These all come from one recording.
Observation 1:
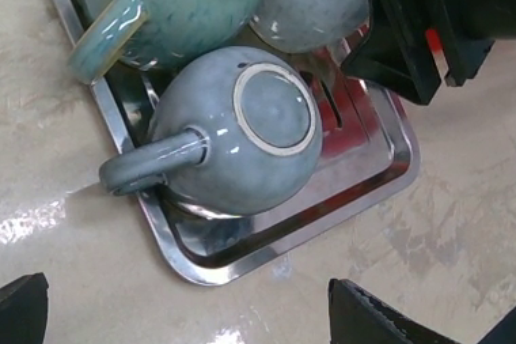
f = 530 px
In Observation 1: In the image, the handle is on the left.
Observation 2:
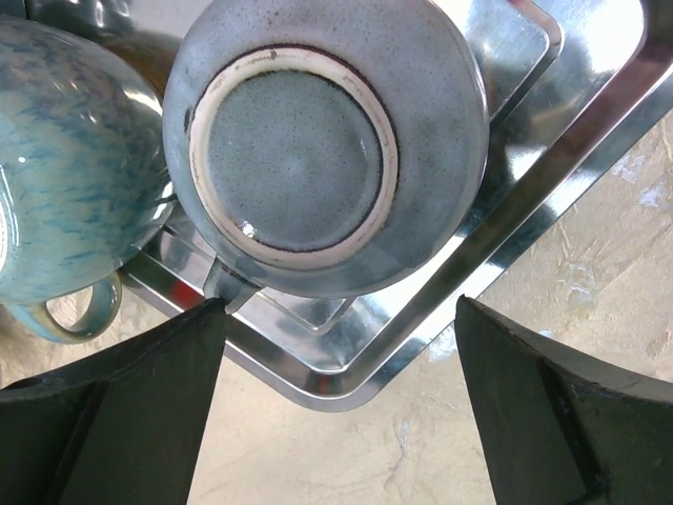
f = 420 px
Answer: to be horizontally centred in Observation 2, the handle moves right.
